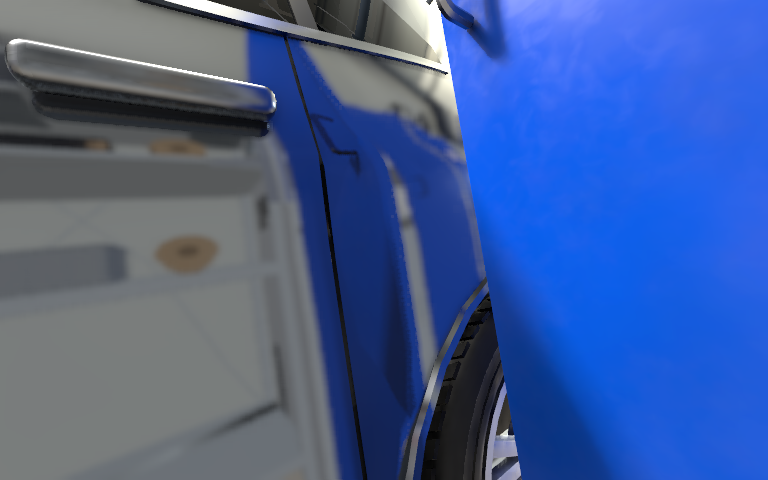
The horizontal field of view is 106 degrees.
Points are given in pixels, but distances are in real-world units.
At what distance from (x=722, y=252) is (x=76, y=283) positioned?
42.8 centimetres

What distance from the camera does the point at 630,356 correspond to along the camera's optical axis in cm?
22.6

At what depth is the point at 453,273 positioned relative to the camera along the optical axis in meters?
0.410

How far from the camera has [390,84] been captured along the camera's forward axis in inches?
17.30

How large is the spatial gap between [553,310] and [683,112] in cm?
17.3

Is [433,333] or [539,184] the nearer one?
[539,184]

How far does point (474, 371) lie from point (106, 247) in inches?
17.17

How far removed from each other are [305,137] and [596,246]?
0.292 meters

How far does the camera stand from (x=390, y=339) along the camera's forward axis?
0.336 m

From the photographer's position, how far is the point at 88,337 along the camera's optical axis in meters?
0.201

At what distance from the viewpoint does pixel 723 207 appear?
7.14 inches

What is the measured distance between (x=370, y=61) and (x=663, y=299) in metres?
0.447

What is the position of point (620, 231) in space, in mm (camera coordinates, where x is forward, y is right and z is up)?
(224, 182, 7)

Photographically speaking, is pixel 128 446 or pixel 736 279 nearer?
pixel 736 279

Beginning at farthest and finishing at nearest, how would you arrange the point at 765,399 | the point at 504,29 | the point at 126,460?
the point at 504,29, the point at 126,460, the point at 765,399

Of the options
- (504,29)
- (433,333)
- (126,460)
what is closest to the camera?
(126,460)

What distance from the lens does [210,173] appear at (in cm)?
25.2

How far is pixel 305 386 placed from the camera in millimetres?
277

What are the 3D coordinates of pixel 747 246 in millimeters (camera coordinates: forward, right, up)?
(175, 219, -4)

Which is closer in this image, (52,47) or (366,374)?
(52,47)

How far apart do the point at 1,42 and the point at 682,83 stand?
0.477 meters

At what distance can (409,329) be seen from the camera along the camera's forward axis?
0.353 meters

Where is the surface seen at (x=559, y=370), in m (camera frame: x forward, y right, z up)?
(0.269, 0.163, -0.121)
